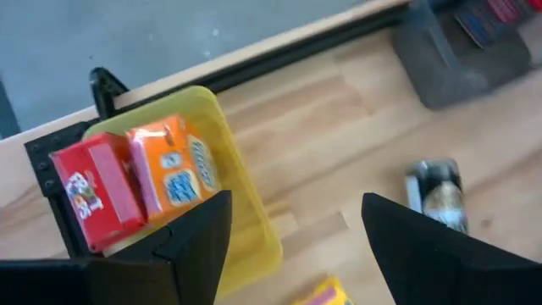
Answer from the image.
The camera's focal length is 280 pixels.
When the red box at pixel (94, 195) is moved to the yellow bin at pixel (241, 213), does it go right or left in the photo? right
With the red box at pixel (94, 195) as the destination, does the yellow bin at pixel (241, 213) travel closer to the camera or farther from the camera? closer
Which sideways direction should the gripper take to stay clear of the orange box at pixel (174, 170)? right
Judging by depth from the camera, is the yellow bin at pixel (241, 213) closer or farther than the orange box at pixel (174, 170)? farther
